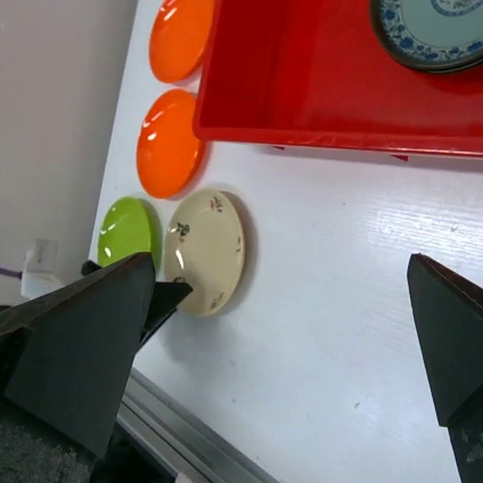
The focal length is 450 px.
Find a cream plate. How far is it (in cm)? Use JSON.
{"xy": [203, 238], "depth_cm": 55.1}
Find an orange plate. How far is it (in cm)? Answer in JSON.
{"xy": [180, 30], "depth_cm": 63.1}
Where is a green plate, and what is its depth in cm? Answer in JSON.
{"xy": [130, 231], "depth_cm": 65.6}
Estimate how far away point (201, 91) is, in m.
0.462
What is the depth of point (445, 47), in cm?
34.7
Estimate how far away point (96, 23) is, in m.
0.763
